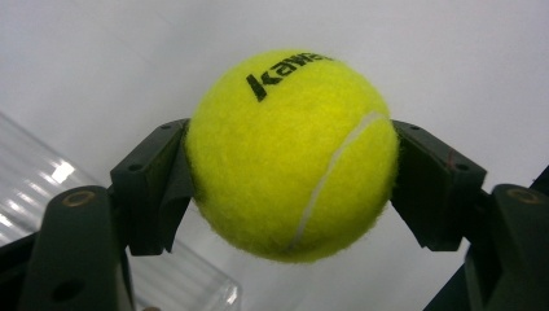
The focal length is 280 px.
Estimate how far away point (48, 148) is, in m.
0.195
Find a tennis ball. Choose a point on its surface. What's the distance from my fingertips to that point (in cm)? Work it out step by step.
Where the fingertips would meet: at (287, 143), depth ~ 10.8 cm
Tennis ball: at (291, 141), depth ~ 6.0 cm
Ahead = object depth - fingertip depth = 6.0 - 10.8 = -4.8 cm
Right of the fingertips ~ -0.1 cm
Down from the fingertips ~ 0.2 cm
Straight-line distance = sqrt(ahead**2 + right**2 + down**2) = sqrt((-4.8)**2 + (-0.1)**2 + 0.2**2) = 4.8 cm
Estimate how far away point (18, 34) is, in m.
0.187
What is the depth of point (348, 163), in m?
0.063
